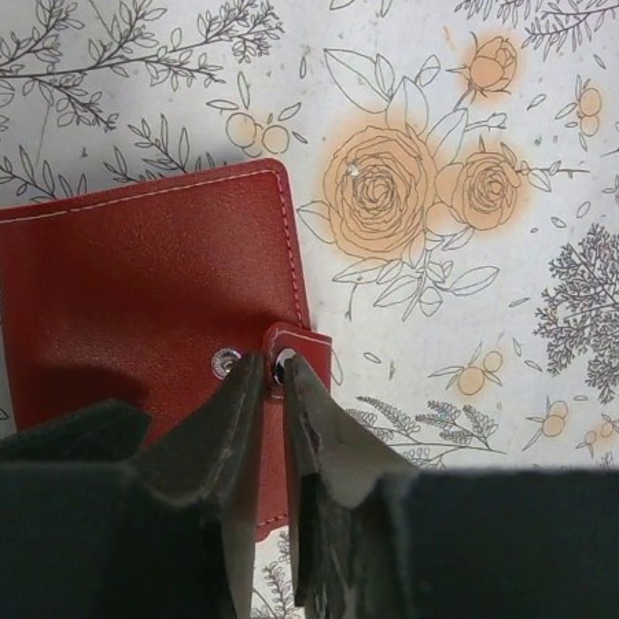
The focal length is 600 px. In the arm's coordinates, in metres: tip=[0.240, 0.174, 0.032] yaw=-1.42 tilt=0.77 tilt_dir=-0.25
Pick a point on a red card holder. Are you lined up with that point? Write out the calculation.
Red card holder: pixel (151, 269)
Where the gripper would land if lowered straight down: (239, 341)
Error right in the image ~ -0.027 m
Error up in the image ~ 0.025 m
Image right, in the arm's axes = (cos(yaw), sin(yaw)) = (cos(-1.42), sin(-1.42)) = (0.150, -0.989)
Image up, in the arm's axes = (-sin(yaw), cos(yaw)) = (0.989, 0.150)
Move = error right * image right + error up * image up = -0.027 * (0.150, -0.989) + 0.025 * (0.989, 0.150) = (0.021, 0.030) m
New position = tip + move = (0.240, 0.174) + (0.021, 0.030) = (0.261, 0.204) m
Length of the move = sqrt(0.021**2 + 0.030**2) = 0.037 m
Lined up (within 0.02 m)? 0.037 >= 0.02, so no
